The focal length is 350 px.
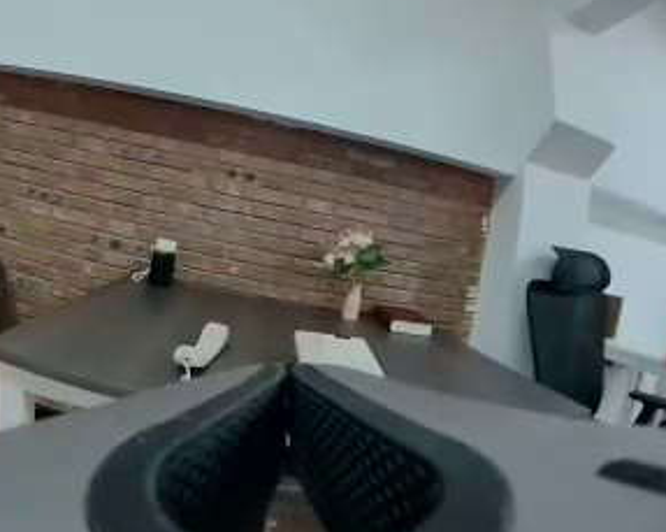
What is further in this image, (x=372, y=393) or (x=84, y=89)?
(x=84, y=89)

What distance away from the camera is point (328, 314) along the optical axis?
128.6 centimetres

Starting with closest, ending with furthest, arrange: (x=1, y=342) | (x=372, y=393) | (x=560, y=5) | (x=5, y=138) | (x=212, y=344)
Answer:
1. (x=372, y=393)
2. (x=1, y=342)
3. (x=212, y=344)
4. (x=5, y=138)
5. (x=560, y=5)

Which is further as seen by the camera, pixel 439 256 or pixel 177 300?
pixel 439 256

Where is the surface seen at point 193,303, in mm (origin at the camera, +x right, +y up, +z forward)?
(-422, -125, 1031)

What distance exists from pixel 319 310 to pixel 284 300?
0.456 feet

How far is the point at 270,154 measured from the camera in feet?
4.145

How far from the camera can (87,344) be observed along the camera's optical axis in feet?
1.820

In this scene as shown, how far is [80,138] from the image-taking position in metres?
1.069

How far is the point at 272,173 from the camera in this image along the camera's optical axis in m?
1.276

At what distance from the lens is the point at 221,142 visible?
1211 millimetres

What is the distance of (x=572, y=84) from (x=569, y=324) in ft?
3.080

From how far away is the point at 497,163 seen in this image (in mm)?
1361

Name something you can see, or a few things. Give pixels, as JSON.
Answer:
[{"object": "handset", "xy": [203, 347]}]

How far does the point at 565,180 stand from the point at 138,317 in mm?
1677

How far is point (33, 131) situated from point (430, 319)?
1.829m

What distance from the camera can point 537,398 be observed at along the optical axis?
786 mm

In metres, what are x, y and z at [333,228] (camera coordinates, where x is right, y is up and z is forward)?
(0.002, 0.143, 1.363)
